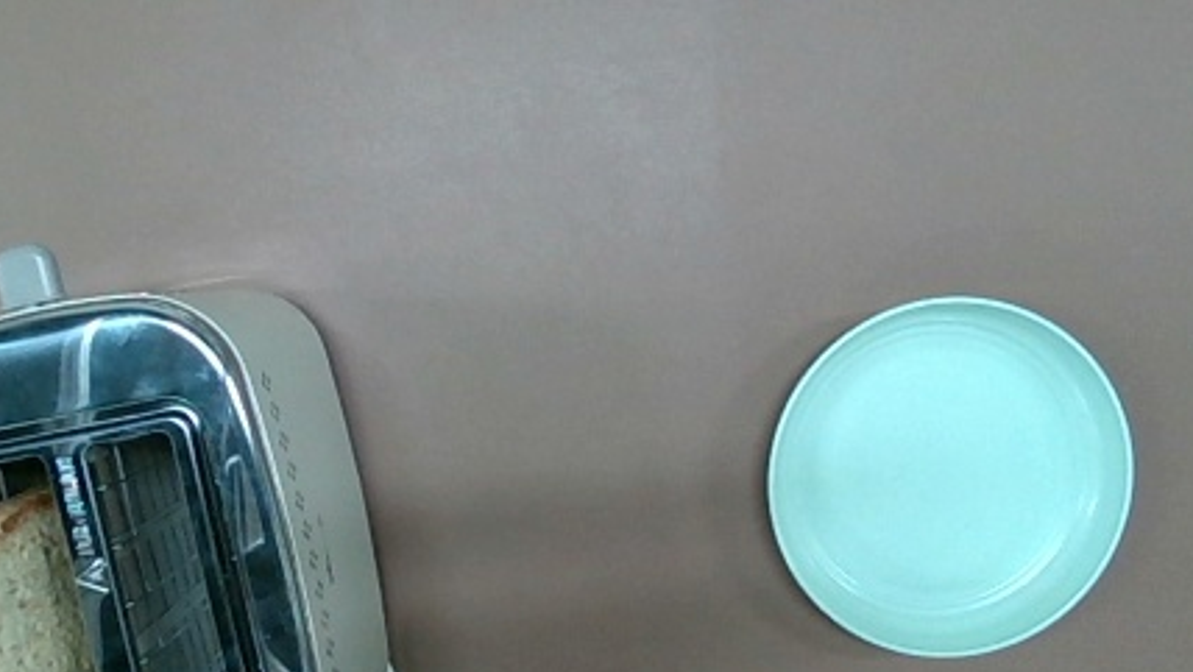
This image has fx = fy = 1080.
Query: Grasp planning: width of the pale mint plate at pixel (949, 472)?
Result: 0.198 metres
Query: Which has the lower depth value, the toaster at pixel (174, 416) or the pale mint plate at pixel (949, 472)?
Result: the toaster
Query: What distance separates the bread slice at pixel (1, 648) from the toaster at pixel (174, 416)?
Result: 0.107 metres
